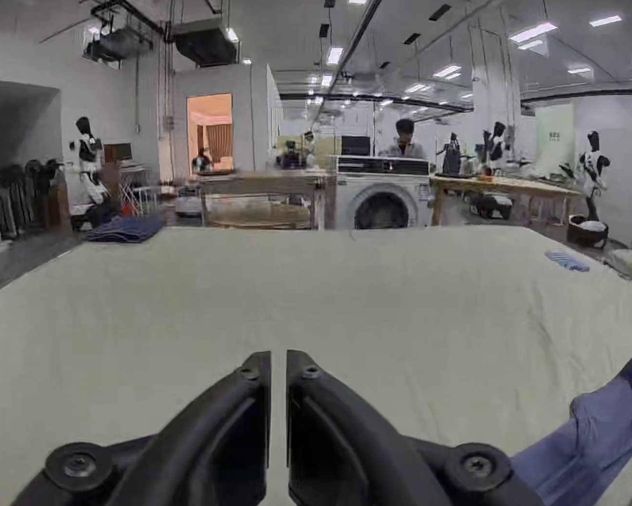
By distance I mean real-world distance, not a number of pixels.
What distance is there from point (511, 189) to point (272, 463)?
2.128 meters

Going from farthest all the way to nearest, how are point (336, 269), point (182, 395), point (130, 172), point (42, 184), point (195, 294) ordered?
point (130, 172) > point (42, 184) > point (336, 269) > point (195, 294) > point (182, 395)

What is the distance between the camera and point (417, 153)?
279.7 centimetres

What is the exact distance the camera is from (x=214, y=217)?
6.220 ft

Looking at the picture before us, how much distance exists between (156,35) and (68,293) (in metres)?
6.823

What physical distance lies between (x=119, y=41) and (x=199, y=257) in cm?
590.2

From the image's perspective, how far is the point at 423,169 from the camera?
1.591 metres

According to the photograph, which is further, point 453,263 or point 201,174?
point 201,174

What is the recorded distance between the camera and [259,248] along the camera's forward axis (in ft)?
2.838

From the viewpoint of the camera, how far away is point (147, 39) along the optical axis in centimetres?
389.7

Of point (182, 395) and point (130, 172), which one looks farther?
point (130, 172)

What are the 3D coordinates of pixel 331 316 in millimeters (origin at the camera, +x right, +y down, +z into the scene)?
(32, 124, 531)

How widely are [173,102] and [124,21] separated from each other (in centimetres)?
240.5

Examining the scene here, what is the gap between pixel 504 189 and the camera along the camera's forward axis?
5.415 ft

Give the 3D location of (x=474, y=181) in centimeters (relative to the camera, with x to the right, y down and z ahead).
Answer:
(108.8, -45.6, 165.7)

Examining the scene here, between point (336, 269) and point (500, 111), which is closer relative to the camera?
point (336, 269)

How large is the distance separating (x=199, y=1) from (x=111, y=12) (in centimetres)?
281.8

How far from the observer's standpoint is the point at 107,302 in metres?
0.468

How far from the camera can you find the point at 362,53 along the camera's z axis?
24.960 ft

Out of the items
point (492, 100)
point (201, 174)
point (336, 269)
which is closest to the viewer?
point (336, 269)

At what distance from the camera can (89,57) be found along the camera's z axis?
3.310m

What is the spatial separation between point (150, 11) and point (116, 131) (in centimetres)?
273.1

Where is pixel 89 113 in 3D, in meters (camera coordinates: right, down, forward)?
(-4.199, -2.617, 3.516)
